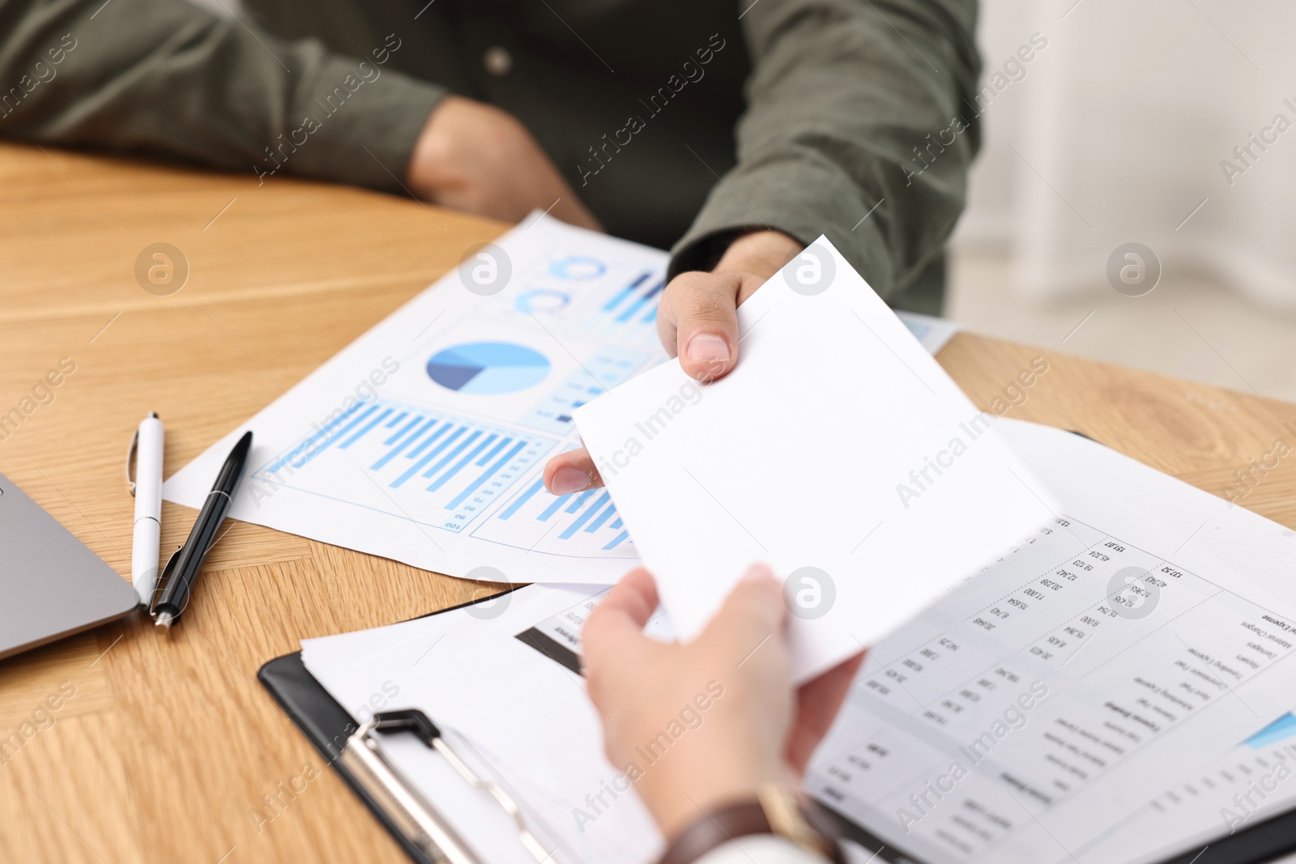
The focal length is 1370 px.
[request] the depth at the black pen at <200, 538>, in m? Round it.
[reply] Approx. 0.67 m
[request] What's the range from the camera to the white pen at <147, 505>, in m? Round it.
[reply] Approx. 0.69 m
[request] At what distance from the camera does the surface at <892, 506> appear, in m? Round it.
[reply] Approx. 0.54 m
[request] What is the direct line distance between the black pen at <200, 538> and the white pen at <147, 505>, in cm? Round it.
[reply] Approx. 4 cm
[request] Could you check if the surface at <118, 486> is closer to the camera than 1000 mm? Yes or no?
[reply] Yes
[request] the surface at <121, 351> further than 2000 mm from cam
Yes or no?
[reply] No
